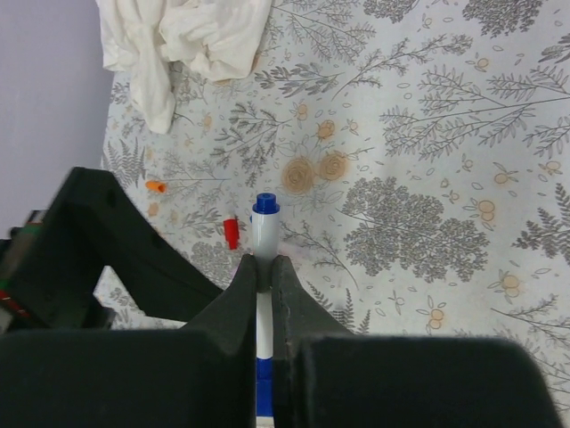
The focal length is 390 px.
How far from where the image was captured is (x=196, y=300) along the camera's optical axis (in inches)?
7.61

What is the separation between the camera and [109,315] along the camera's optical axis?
20.7cm

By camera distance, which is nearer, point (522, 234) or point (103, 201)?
point (103, 201)

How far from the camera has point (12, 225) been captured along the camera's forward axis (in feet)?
1.796

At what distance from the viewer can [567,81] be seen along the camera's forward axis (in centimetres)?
28.8

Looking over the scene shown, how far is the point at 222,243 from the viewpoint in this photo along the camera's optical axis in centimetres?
45.5

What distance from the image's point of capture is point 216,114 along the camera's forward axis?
47.8 centimetres

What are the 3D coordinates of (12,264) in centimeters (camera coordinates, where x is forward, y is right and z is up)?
(12.9, -9.5, -1.7)

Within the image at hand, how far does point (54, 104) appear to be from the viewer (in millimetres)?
578

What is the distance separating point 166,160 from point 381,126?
0.298 m

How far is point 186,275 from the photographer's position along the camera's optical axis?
185 millimetres

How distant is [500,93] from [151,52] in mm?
383

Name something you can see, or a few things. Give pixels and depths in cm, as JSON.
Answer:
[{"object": "white-barrelled pen", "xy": [264, 234], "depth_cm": 13.2}]

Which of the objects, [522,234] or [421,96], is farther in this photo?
[421,96]

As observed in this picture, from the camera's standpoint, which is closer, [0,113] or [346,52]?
[346,52]

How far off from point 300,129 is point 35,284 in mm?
316

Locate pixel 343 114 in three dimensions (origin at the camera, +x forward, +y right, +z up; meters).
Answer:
(0.384, 0.057, 0.098)
